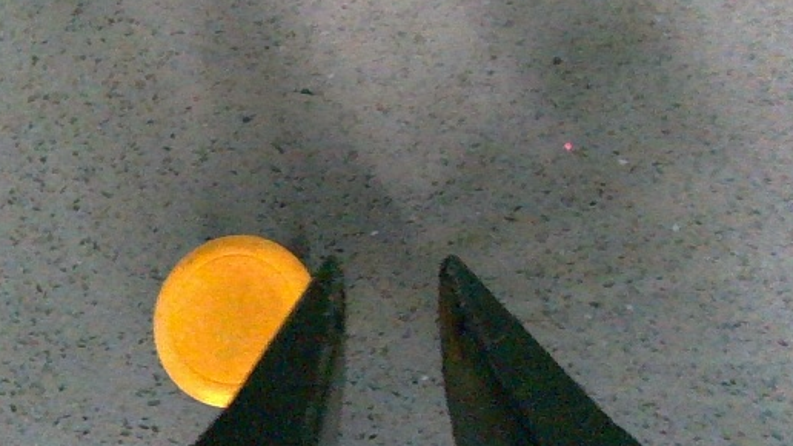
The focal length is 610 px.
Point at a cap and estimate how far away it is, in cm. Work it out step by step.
Pixel: (215, 317)
Edge pixels: (172, 379), (267, 239)
Apparent size = sqrt((267 - 172)**2 + (379 - 239)**2) = 169 px
True size ~ 4.0 cm
Distance = focal length * true size / apparent size = 610 * 4.0 / 169 = 14.4 cm
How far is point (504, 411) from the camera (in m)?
0.070
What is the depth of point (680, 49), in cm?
24.9
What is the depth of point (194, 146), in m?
0.236
